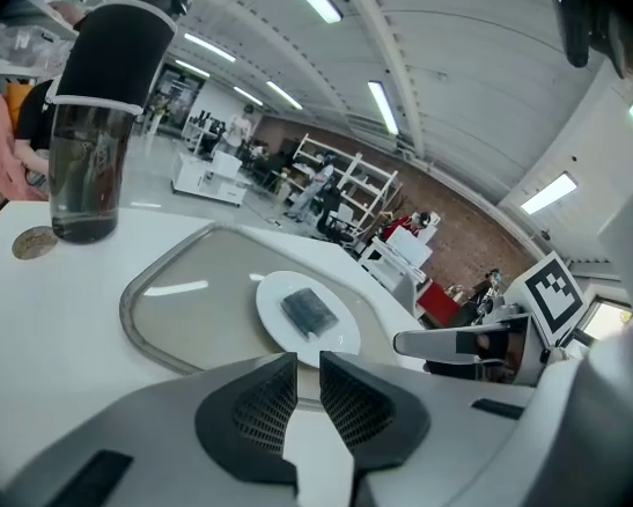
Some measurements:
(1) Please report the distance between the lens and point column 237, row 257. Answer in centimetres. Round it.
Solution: 24
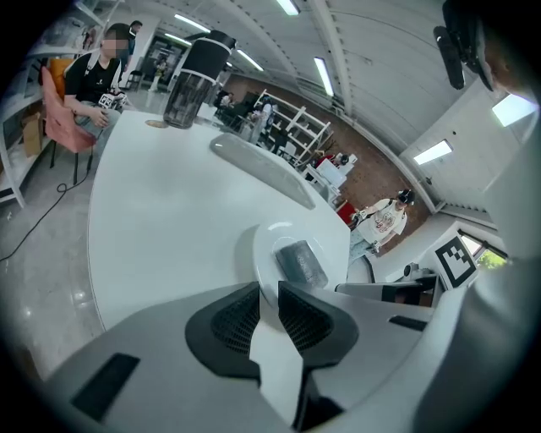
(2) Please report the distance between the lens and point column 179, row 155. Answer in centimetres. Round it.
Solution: 18
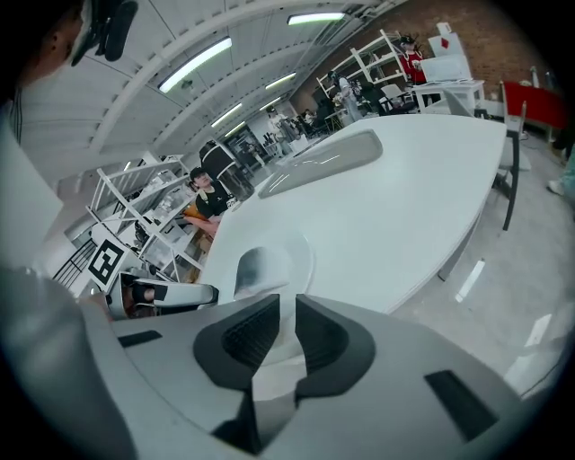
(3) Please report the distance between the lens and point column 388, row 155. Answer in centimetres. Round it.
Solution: 20
